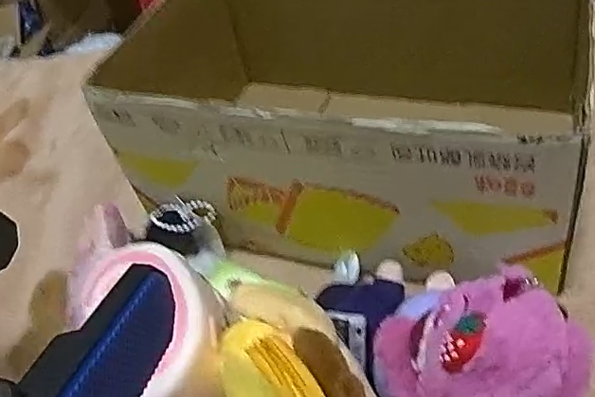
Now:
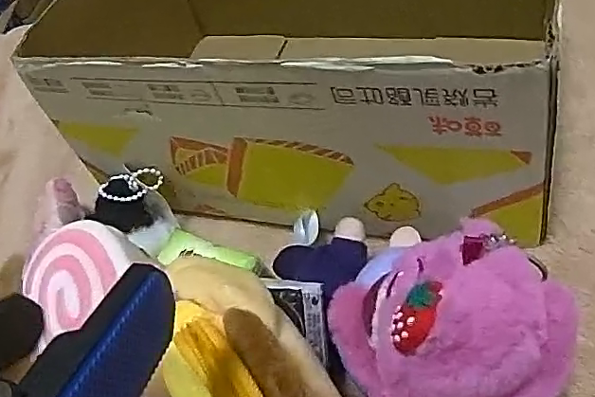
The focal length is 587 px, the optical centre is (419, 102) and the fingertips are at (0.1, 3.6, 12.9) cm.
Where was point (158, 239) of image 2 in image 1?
[205, 267]
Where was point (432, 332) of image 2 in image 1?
[477, 353]
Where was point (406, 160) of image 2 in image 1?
[448, 213]
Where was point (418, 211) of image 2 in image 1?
[451, 259]
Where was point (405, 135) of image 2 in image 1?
[451, 191]
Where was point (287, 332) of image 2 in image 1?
[344, 351]
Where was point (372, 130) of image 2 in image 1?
[422, 184]
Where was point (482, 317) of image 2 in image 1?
[517, 344]
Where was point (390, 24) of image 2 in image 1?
[428, 88]
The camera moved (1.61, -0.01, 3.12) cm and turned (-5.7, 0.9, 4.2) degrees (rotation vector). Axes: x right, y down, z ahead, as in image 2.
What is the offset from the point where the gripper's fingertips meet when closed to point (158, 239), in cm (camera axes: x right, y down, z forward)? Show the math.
Same point in image 1: (205, 267)
Lens distortion: too large to triangulate
Estimated depth ≈ 25.5 cm
Right of the camera ≈ -12.4 cm
Down from the camera ≈ 6.5 cm
Offset = (right, down, depth) - fingertips = (-12.4, 6.5, 25.5) - (0.1, 3.6, 12.9) = (-12.5, 2.9, 12.6) cm
Between the fingers? no
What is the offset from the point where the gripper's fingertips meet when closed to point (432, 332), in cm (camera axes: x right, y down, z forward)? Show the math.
Same point in image 1: (477, 353)
Lens distortion: too large to triangulate
Estimated depth ≈ 13.5 cm
Right of the camera ≈ 0.3 cm
Down from the camera ≈ 5.6 cm
Offset = (right, down, depth) - fingertips = (0.3, 5.6, 13.5) - (0.1, 3.6, 12.9) = (0.2, 2.0, 0.6) cm
Between the fingers? no
